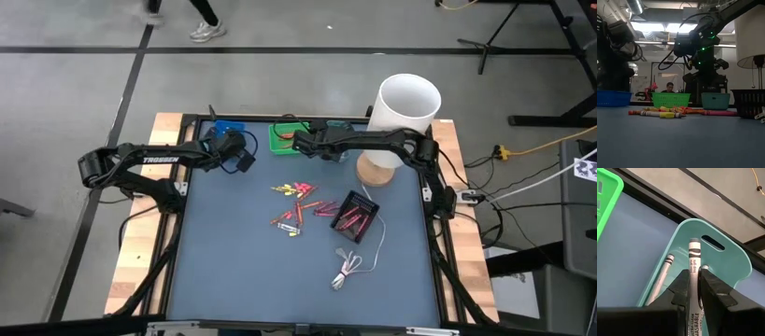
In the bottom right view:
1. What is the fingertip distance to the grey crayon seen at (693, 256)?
approx. 0.6 inches
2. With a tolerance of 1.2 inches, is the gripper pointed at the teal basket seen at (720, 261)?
no
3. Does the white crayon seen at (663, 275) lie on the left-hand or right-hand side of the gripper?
left
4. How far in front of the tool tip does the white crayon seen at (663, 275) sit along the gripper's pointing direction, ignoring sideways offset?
approx. 0.6 inches
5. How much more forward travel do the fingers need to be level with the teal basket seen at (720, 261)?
approx. 3.4 inches
